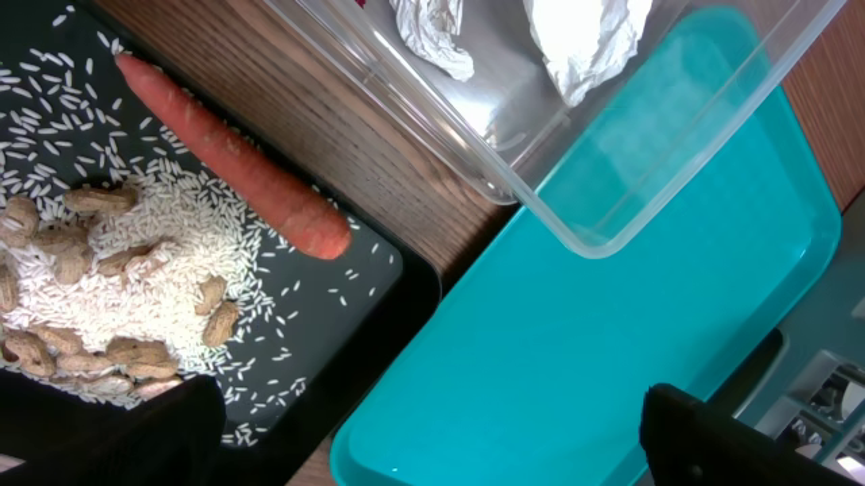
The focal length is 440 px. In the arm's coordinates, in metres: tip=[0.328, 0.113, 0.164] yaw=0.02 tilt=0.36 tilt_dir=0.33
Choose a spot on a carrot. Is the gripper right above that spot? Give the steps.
Carrot: pixel (287, 203)
Spot straight below the gripper: (336, 219)
Error right in the image ≈ -0.023 m
Error up in the image ≈ 0.009 m
Image right, in the arm's axes = (cos(yaw), sin(yaw)) = (cos(0.02), sin(0.02)) = (1.000, 0.020)
Image up, in the arm's axes = (-sin(yaw), cos(yaw)) = (-0.020, 1.000)
Move = error right * image right + error up * image up = -0.023 * (1.000, 0.020) + 0.009 * (-0.020, 1.000) = (-0.023, 0.009) m
Goal = tip + move = (0.328, 0.113) + (-0.023, 0.009) = (0.305, 0.122) m
Distance to move = sqrt((-0.023)^2 + 0.009^2) = 0.025 m
Lined up (within 0.02 m)? 0.025 >= 0.02, so no
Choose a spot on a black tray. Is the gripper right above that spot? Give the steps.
Black tray: pixel (56, 417)
Spot straight below the gripper: (336, 219)
Error right in the image ≈ -0.149 m
Error up in the image ≈ -0.100 m
Image right, in the arm's axes = (cos(yaw), sin(yaw)) = (cos(0.02), sin(0.02)) = (1.000, 0.020)
Image up, in the arm's axes = (-sin(yaw), cos(yaw)) = (-0.020, 1.000)
Move = error right * image right + error up * image up = -0.149 * (1.000, 0.020) + (-0.100) * (-0.020, 1.000) = (-0.147, -0.103) m
Goal = tip + move = (0.328, 0.113) + (-0.147, -0.103) = (0.181, 0.010) m
Distance to move = sqrt((-0.147)^2 + (-0.103)^2) = 0.179 m
Lined up (within 0.02 m)? 0.179 >= 0.02, so no
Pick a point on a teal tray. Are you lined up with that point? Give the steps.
Teal tray: pixel (503, 404)
Spot straight below the gripper: (336, 219)
Error right in the image ≈ 0.121 m
Error up in the image ≈ -0.169 m
Image right, in the arm's axes = (cos(yaw), sin(yaw)) = (cos(0.02), sin(0.02)) = (1.000, 0.020)
Image up, in the arm's axes = (-sin(yaw), cos(yaw)) = (-0.020, 1.000)
Move = error right * image right + error up * image up = 0.121 * (1.000, 0.020) + (-0.169) * (-0.020, 1.000) = (0.124, -0.167) m
Goal = tip + move = (0.328, 0.113) + (0.124, -0.167) = (0.452, -0.054) m
Distance to move = sqrt(0.124^2 + (-0.167)^2) = 0.208 m
Lined up (within 0.02 m)? 0.208 >= 0.02, so no
